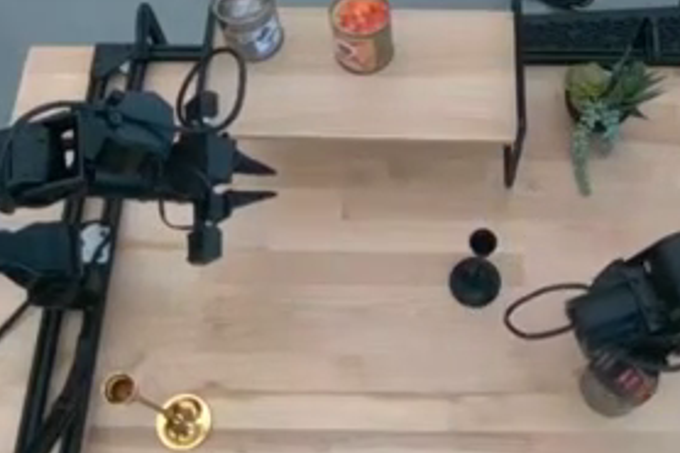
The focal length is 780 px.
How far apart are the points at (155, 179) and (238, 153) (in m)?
0.104
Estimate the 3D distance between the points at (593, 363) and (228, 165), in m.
0.442
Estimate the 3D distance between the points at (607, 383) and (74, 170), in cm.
58.2
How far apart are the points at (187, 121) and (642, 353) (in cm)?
54.0
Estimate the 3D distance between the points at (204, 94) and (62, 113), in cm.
14.6
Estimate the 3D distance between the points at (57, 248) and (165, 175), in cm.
23.0
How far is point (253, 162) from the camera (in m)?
0.864
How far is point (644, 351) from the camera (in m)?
0.850
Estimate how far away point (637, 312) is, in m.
0.751
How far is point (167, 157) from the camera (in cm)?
79.1
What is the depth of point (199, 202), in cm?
82.2
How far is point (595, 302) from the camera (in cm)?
76.7
